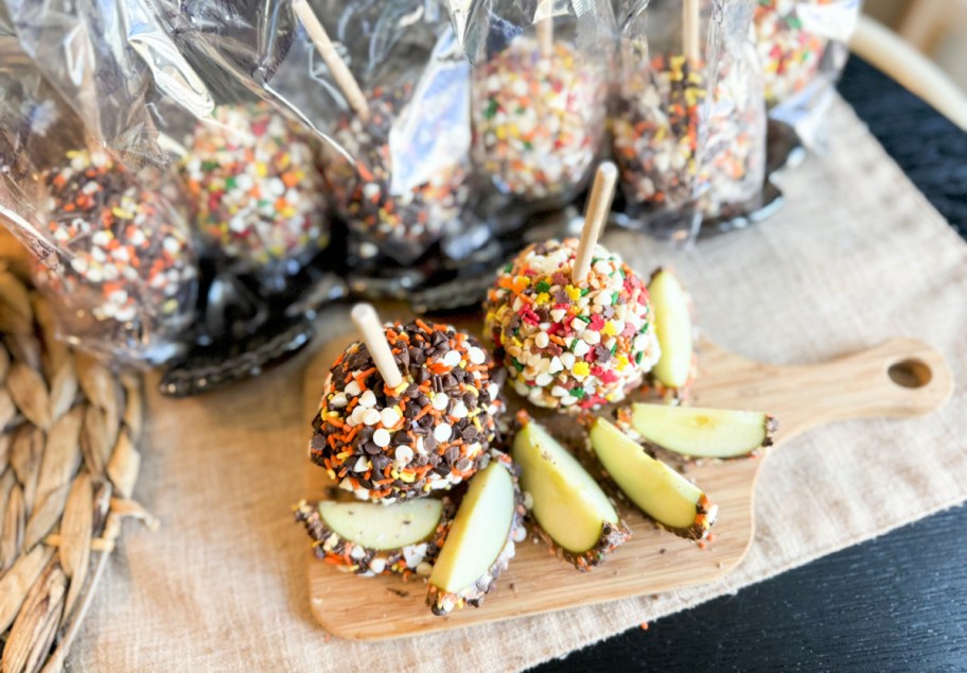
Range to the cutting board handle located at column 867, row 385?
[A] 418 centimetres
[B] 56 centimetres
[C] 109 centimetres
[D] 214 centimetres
B

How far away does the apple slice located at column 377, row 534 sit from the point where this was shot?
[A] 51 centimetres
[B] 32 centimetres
A

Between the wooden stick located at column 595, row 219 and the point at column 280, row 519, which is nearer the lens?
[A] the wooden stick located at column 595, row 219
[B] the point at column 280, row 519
A

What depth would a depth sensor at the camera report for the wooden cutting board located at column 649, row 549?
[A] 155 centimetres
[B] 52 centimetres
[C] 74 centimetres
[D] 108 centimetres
B

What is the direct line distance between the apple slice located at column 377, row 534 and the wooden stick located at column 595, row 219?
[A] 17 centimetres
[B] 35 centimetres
A

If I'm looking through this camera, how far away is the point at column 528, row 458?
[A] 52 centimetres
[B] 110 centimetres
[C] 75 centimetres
A

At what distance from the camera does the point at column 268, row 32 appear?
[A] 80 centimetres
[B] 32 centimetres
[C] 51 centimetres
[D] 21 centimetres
C

